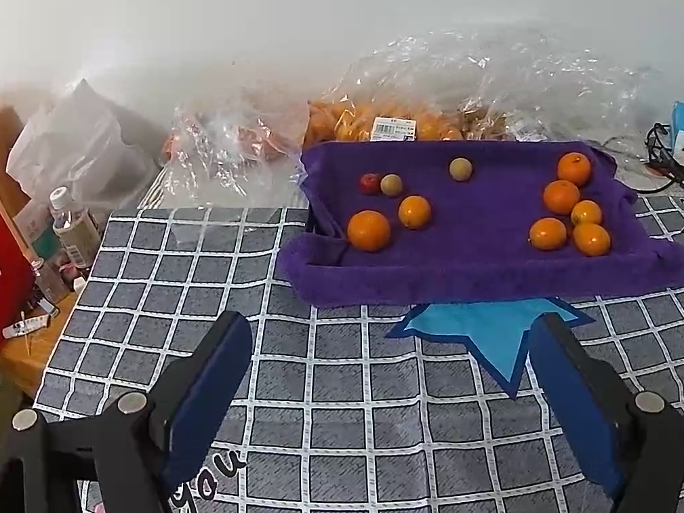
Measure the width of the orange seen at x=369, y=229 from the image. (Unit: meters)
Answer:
0.040m
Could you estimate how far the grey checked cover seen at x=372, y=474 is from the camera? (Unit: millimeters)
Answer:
225mm
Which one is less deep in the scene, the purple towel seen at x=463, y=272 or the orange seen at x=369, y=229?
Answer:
the purple towel
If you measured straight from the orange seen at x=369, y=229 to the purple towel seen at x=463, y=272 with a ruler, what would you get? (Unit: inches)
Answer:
3.9in
